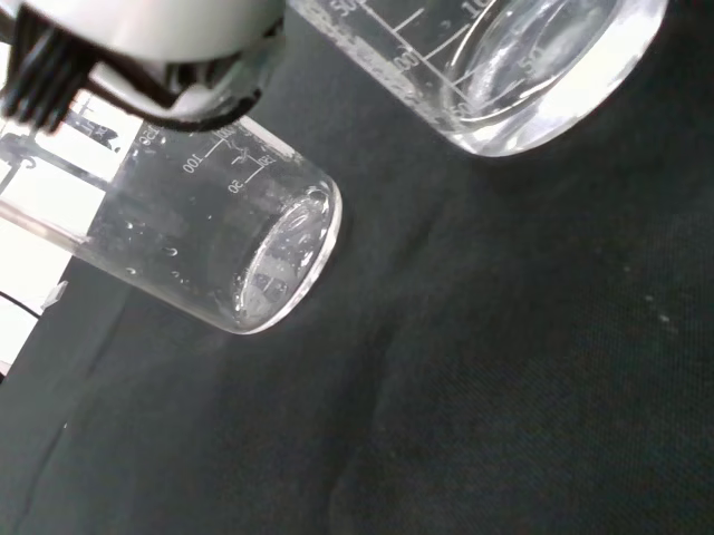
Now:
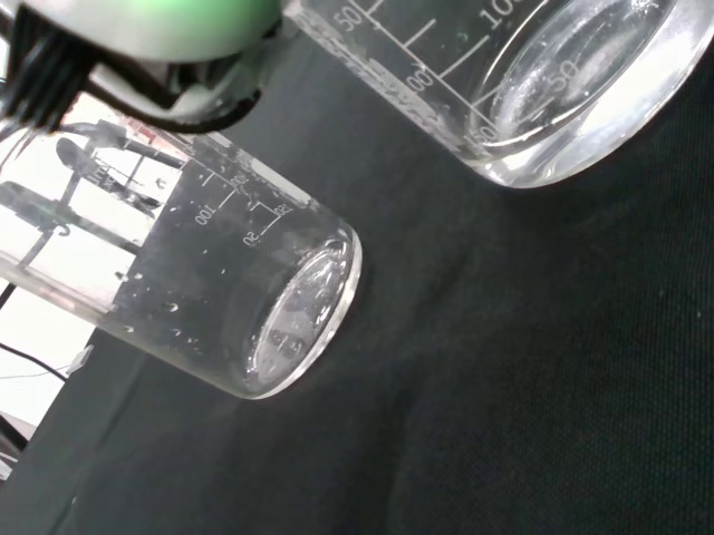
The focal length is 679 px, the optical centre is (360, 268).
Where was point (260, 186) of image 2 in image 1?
[246, 139]
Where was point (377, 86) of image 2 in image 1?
[364, 64]
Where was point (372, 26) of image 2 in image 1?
[365, 12]
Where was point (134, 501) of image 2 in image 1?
[128, 424]
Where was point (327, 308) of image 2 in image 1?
[310, 253]
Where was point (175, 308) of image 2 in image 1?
[175, 253]
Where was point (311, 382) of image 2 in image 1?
[298, 320]
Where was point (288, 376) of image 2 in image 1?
[275, 314]
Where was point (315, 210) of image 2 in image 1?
[298, 162]
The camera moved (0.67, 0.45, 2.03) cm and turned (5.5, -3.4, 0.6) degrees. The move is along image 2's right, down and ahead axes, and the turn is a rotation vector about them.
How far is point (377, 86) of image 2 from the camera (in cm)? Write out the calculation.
In image 1: (364, 64)
Lens distortion: small
Without the rotation = (364, 64) rotated by (-5.5, 3.4, -0.6) degrees = (402, 133)
Disparity in y = 133 − 86 = 47 px
Pixels from centre = 133 − 268 = -135 px
Depth = (focal length × move down − pixels from centre × move ahead) / disparity = (679 × 0.45 − (-135) × 2.03) / 47 = (305.55 − (-274.05)) / 47 = 579.6 / 47 = 12.3 cm
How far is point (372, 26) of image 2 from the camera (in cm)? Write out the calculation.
In image 1: (365, 12)
Lens distortion: small
Without the rotation = (365, 12) rotated by (-5.5, 3.4, -0.6) degrees = (402, 83)
Disparity in y = 83 − 26 = 57 px
Pixels from centre = 83 − 268 = -185 px
Depth = (focal length × move down − pixels from centre × move ahead) / disparity = (679 × 0.45 − (-185) × 2.03) / 57 = (305.55 − (-375.55)) / 57 = 681.1 / 57 = 11.9 cm
